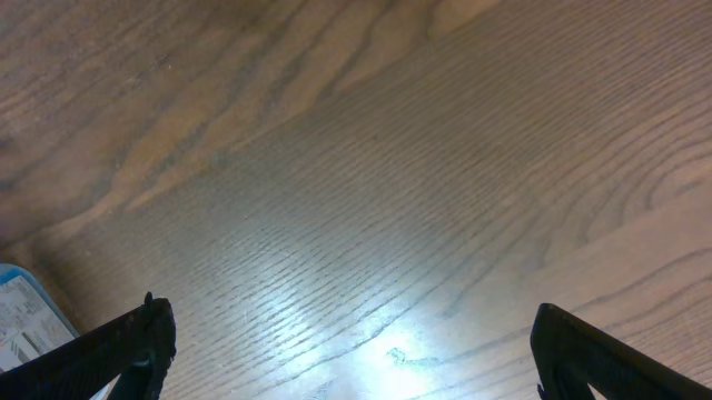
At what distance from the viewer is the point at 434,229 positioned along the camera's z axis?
0.244 meters

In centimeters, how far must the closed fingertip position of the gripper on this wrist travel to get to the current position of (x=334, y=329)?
17.1

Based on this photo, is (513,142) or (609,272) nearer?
(513,142)

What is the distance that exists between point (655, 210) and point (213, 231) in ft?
1.004

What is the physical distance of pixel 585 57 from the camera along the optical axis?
228 mm

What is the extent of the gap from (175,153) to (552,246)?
0.260 m

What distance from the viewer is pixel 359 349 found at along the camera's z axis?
10.24 inches

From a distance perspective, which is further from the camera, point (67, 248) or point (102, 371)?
point (67, 248)

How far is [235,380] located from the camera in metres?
0.259

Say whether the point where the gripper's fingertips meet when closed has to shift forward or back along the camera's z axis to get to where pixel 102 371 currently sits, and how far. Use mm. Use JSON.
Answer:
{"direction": "back", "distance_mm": 26}

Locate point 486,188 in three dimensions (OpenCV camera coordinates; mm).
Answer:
(90, -7, 241)

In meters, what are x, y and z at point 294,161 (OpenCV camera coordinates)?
(-0.037, -0.023, 0.229)

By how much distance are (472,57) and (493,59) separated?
0.014m

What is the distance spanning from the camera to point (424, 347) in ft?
0.864

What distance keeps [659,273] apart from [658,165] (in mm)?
82

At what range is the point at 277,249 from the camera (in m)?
0.240

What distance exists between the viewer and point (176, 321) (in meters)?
0.247

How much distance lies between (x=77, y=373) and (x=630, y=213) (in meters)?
0.309

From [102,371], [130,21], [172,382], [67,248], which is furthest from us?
[172,382]

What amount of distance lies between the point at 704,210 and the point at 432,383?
232 mm

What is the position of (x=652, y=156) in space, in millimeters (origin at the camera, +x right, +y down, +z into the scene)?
(205, -29, 244)

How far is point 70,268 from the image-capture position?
234 mm

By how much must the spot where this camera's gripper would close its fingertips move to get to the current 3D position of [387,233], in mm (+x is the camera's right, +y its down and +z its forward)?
(24, -11, 148)

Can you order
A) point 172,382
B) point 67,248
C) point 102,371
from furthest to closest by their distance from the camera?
point 172,382 > point 67,248 > point 102,371

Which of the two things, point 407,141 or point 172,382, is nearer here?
point 407,141

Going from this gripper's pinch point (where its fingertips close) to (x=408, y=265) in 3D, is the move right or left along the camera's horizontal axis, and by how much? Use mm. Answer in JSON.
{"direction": "right", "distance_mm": 39}

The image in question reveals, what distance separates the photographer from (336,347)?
258 mm
